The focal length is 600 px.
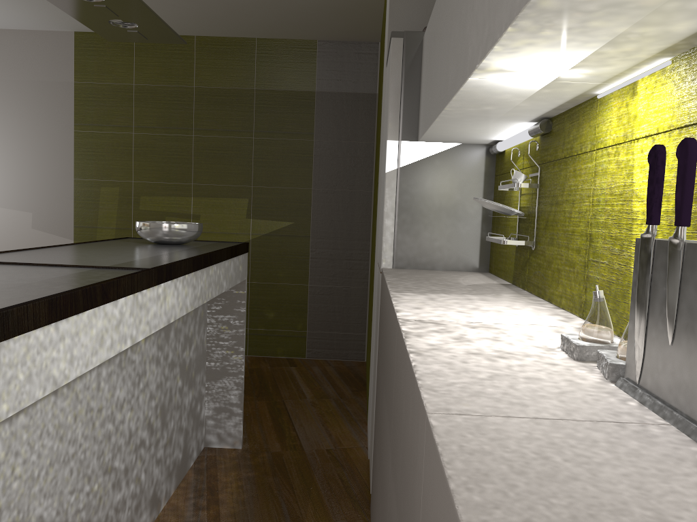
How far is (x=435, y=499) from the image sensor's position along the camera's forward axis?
2.07ft

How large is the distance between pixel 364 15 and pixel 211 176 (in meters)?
1.87

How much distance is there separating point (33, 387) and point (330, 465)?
7.28 feet

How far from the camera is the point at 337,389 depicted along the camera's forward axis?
446 cm

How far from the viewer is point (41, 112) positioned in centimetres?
522

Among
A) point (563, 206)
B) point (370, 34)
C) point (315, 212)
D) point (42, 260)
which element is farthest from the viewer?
point (315, 212)

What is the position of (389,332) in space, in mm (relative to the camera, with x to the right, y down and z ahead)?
(116, 201, 1707)

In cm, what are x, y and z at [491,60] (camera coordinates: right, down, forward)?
(28, -39, 117)

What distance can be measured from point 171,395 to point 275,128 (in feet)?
10.0

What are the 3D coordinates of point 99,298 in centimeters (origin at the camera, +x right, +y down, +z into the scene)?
(-58, 9, 141)

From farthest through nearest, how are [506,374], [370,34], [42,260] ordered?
1. [370,34]
2. [42,260]
3. [506,374]

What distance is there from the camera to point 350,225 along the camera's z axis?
5.23m

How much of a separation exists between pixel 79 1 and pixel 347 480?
2348mm

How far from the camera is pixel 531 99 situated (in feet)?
5.07

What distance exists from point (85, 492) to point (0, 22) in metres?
4.62

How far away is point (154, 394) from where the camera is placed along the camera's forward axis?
8.03ft

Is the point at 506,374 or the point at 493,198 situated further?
the point at 493,198

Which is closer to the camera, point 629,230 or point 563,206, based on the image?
point 629,230

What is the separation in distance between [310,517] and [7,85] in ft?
15.2

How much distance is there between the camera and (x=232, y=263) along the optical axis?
113 inches

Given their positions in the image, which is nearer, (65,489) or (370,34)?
(65,489)

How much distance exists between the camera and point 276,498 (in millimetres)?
2759

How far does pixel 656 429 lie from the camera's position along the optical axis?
0.72 meters
